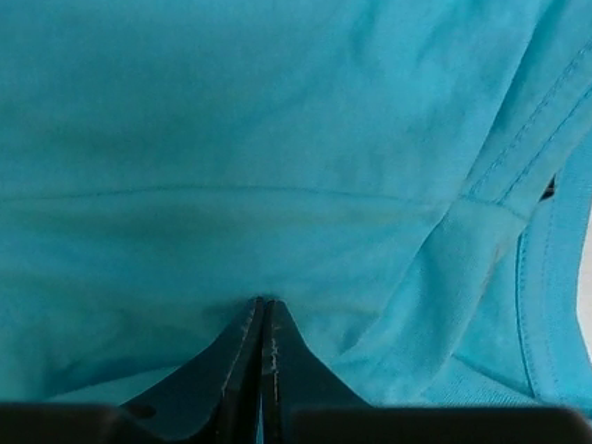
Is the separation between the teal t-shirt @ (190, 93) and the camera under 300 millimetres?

yes

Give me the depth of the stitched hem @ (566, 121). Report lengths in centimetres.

It's roughly 13.7 centimetres from the lens.

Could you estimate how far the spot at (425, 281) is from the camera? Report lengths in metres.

Roughly 0.154 metres from the viewpoint.

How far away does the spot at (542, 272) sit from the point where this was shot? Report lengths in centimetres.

About 16.3 centimetres from the camera.

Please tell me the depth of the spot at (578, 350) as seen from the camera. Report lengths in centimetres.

Around 17.1 centimetres.

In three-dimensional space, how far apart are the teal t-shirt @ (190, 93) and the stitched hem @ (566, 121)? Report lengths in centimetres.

roughly 9.3 centimetres

